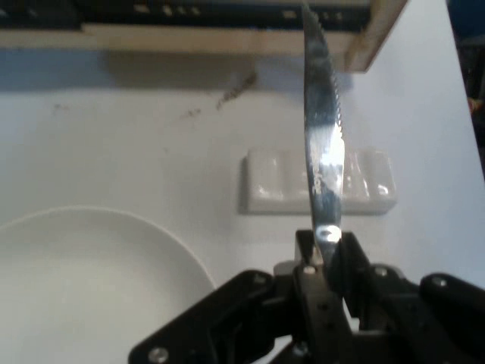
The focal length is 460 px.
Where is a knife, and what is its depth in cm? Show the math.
Pixel: (323, 143)
Edge pixels: (305, 139), (341, 137)
Apparent span = √((341 - 305)² + (139 - 137)²) = 36 px
True span ≈ 1.4 cm
Depth = focal length × true span / apparent span = 460 × 1.4 / 36 = 17.9 cm
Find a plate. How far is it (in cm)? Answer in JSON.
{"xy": [93, 278], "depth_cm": 29.3}
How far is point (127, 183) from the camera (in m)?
0.323
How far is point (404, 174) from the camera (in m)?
0.347
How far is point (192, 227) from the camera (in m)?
0.317
